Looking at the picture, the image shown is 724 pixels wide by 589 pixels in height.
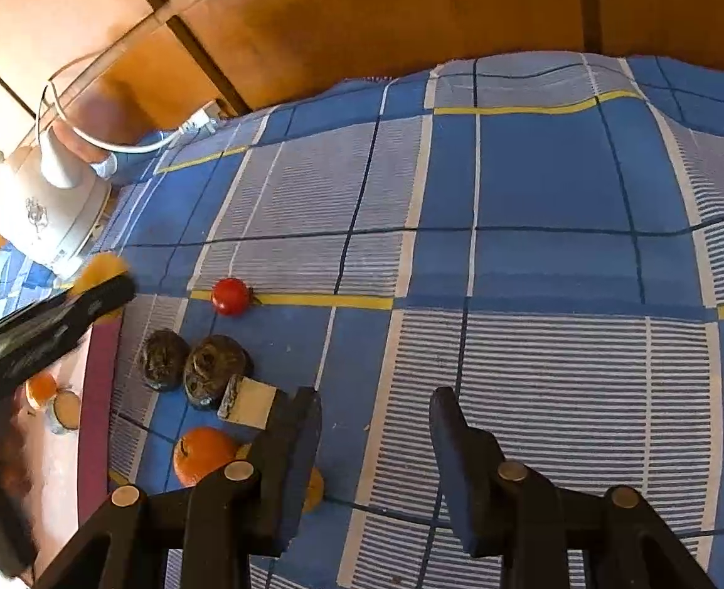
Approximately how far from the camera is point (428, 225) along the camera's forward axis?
224mm

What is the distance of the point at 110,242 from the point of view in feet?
1.262

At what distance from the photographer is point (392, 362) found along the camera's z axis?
0.644ft

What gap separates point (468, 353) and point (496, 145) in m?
0.141

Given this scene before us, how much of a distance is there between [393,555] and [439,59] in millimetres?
380

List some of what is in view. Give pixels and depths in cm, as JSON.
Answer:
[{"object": "orange", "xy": [202, 454], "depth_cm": 17.6}]

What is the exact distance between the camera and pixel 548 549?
52 mm

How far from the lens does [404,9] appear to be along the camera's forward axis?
26.7cm

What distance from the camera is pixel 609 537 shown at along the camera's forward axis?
53mm

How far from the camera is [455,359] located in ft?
0.605

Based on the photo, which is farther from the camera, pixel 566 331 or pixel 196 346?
pixel 196 346

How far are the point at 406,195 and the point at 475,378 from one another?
0.409ft

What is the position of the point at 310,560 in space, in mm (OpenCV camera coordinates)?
(-27, 134, 160)

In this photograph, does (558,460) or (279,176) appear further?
(279,176)

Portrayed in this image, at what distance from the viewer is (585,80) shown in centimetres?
21.9

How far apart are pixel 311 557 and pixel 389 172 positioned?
24.0 centimetres

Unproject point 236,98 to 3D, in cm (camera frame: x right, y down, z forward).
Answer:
(-15.2, -23.4, 40.3)

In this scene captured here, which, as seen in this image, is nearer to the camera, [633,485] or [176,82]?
[633,485]
